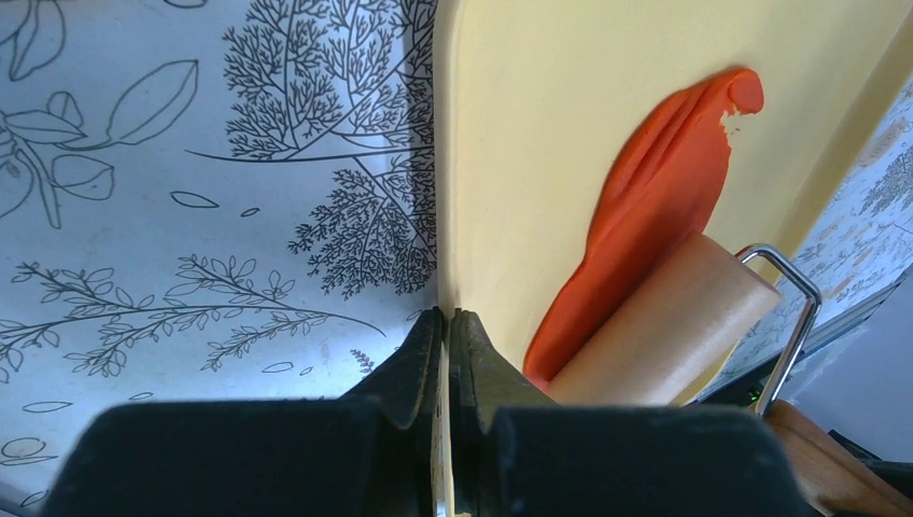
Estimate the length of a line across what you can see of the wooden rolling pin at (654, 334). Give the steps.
True size: about 3.9 cm
Edges: (624, 303), (696, 376)
Size in pixels = sqrt((696 - 624)^2 + (376 - 303)^2) = 103 px
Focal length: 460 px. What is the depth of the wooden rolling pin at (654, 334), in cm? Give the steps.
Depth = focal length * true size / size in pixels = 460 * 3.9 / 103 = 17.4 cm
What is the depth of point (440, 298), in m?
0.14
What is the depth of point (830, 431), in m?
0.68
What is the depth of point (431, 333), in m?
0.12
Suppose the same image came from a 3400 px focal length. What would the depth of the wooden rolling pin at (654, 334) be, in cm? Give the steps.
Depth = focal length * true size / size in pixels = 3400 * 3.9 / 103 = 128.7 cm
